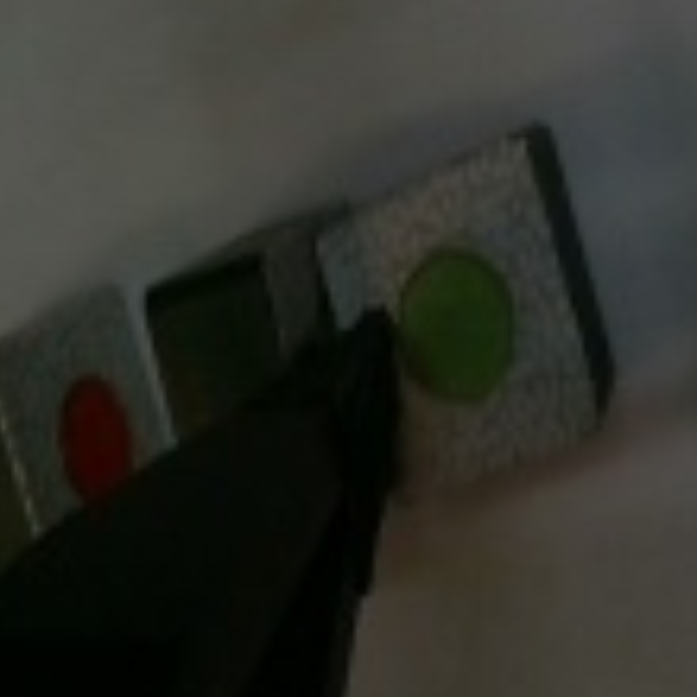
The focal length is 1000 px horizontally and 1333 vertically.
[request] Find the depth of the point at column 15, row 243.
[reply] 0.208 m or so.
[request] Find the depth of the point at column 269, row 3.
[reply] 0.181 m or so.
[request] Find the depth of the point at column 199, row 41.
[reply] 0.187 m or so.
